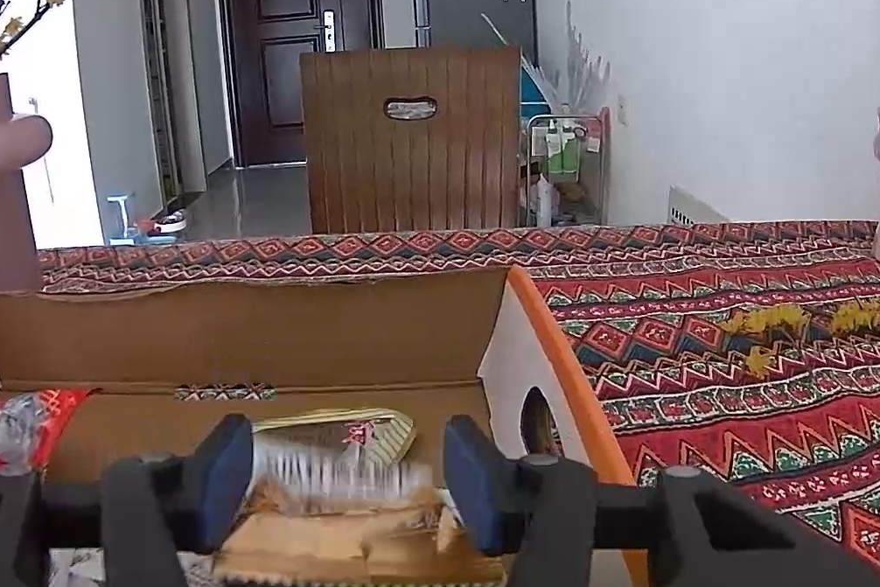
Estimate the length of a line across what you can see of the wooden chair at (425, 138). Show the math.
Physical span ~ 37.8 cm
Edge pixels: (303, 142), (519, 135)
Apparent span = sqrt((519 - 303)**2 + (142 - 135)**2) = 216 px
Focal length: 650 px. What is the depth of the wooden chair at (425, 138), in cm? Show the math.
Distance from the camera = focal length * physical span / apparent span = 650 * 37.8 / 216 = 113.7 cm
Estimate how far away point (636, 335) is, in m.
0.391
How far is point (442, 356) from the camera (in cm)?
34.4
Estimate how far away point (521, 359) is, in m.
0.285
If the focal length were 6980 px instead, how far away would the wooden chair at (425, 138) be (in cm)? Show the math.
Distance from the camera = focal length * physical span / apparent span = 6980 * 37.8 / 216 = 1221.5 cm
